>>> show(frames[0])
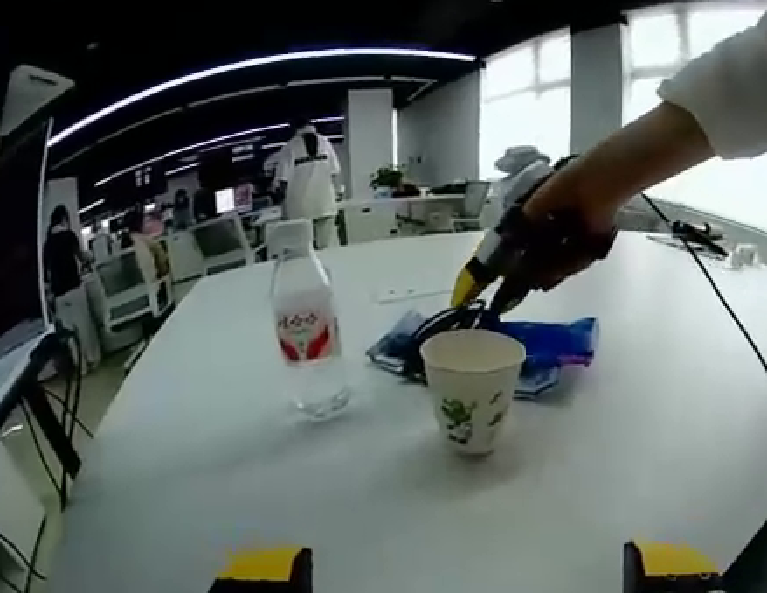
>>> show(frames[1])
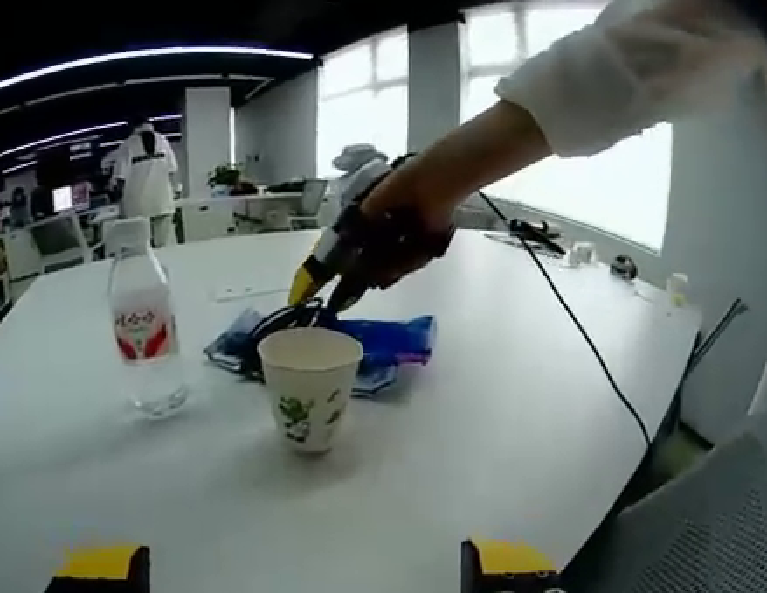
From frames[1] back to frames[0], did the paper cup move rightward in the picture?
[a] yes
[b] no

a

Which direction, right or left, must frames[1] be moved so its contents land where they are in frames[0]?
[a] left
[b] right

b

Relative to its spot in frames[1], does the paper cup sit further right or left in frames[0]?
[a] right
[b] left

a

